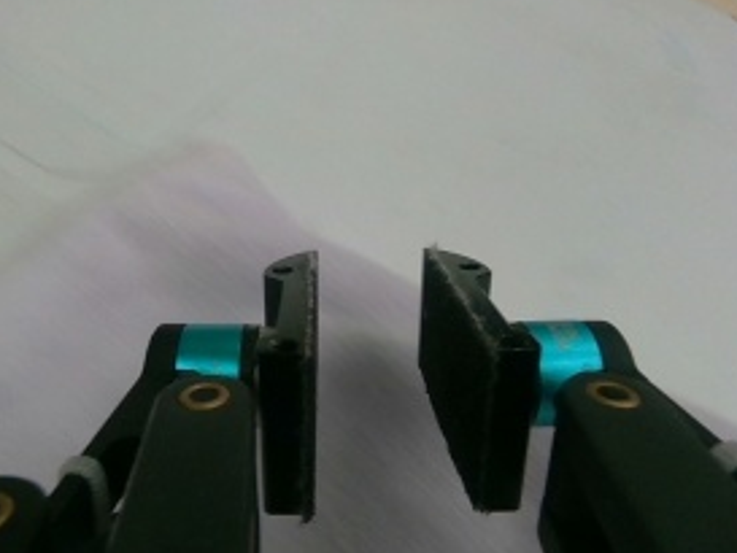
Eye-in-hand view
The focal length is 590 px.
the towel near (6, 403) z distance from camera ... 5.6in
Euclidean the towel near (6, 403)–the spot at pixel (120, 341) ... 1.3in
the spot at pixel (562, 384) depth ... 2.9in
